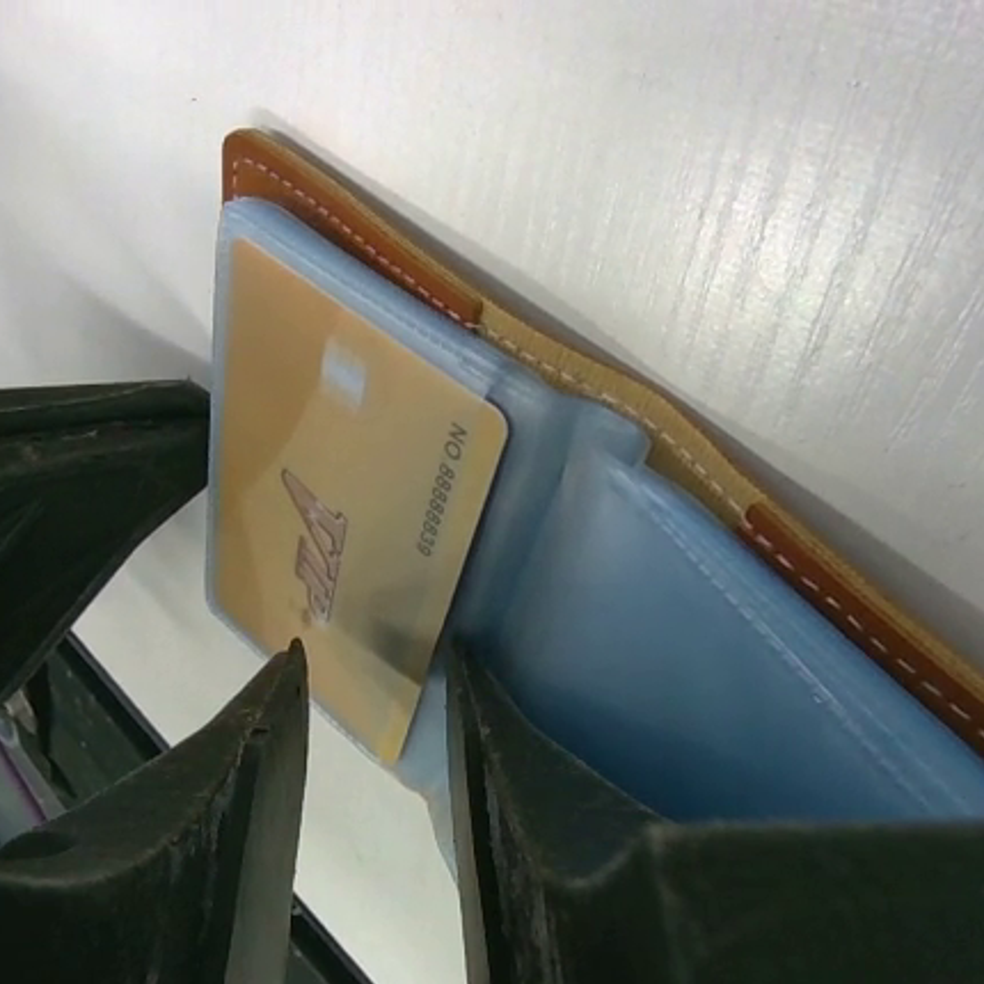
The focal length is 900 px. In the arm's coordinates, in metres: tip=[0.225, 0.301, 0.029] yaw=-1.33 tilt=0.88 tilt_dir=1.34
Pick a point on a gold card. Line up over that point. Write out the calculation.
Gold card: at (353, 451)
Spot straight below the gripper: (388, 666)
Error right in the image ~ -0.004 m
Error up in the image ~ 0.038 m
Image right, in the arm's axes = (cos(yaw), sin(yaw)) = (cos(-1.33), sin(-1.33)) = (0.238, -0.971)
Image up, in the arm's axes = (-sin(yaw), cos(yaw)) = (0.971, 0.238)
Move = error right * image right + error up * image up = -0.004 * (0.238, -0.971) + 0.038 * (0.971, 0.238) = (0.036, 0.013) m
Goal = tip + move = (0.225, 0.301) + (0.036, 0.013) = (0.261, 0.314) m
Distance to move = sqrt(0.036**2 + 0.013**2) = 0.038 m
Lined up already (within 0.02 m)? 0.038 >= 0.02, so no
